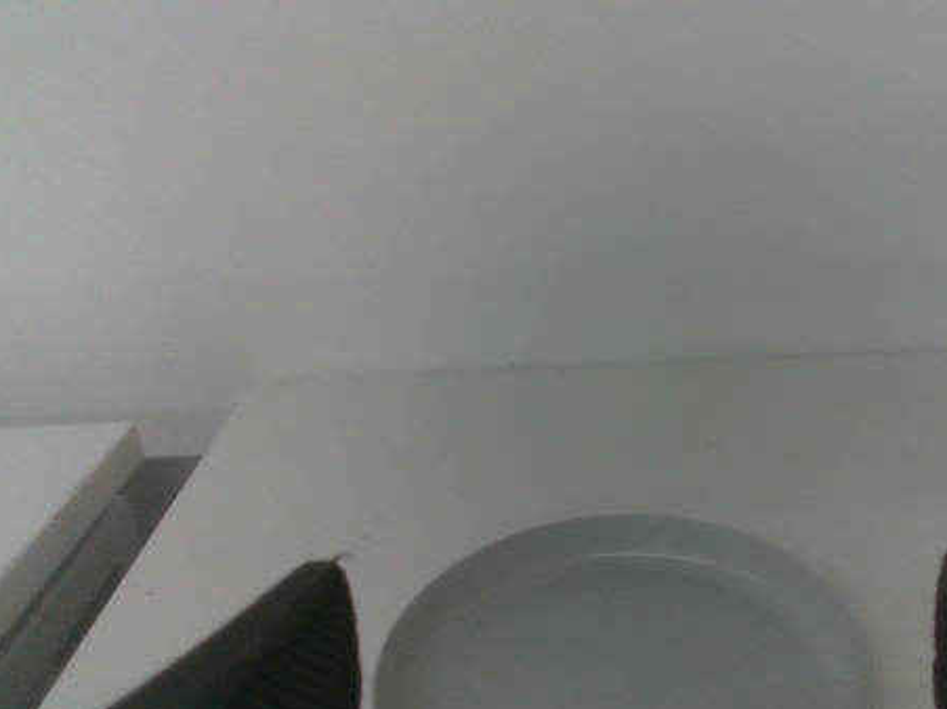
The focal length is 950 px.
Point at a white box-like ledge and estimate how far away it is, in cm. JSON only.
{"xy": [30, 504], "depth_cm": 51.8}
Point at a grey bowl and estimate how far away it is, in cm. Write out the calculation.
Position in the image: (624, 661)
Endpoints: (391, 635), (864, 635)
Apparent size = 864 - 391 = 473 px
True size ≈ 19.3 cm
Distance from the camera = focal length × true size / apparent size = 950 × 19.3 / 473 = 38.8 cm
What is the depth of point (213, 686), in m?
0.086
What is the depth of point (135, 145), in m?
0.580
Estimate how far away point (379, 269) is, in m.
0.625
